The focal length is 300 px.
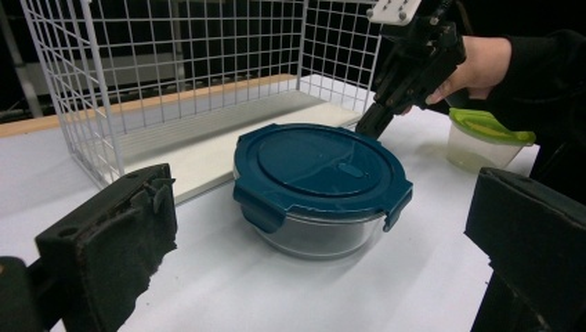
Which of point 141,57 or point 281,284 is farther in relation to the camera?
point 141,57

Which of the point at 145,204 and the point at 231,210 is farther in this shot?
the point at 231,210

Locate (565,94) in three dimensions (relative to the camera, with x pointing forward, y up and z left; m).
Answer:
(0.325, 0.078, -0.298)

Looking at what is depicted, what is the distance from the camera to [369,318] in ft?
0.696

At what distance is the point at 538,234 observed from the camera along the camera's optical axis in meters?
0.066

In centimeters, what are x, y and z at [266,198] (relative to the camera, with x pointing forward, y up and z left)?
(21.6, -2.3, 1.9)

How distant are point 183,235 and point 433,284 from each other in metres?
0.214

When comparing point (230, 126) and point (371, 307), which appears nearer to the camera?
point (371, 307)

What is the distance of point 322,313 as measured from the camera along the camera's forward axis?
0.696ft

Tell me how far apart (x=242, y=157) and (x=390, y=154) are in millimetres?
138

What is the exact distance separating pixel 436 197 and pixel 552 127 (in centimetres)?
16.2

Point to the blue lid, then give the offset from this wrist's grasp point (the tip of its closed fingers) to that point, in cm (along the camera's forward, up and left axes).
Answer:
(318, 168), offset (14.2, 0.6, -1.2)

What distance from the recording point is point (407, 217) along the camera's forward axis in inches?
12.33

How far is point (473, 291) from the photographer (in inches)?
9.48

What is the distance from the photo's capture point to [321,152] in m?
0.277

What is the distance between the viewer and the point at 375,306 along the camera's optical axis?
8.71 inches

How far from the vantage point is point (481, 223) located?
82 mm

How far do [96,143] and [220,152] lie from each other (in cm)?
14.5
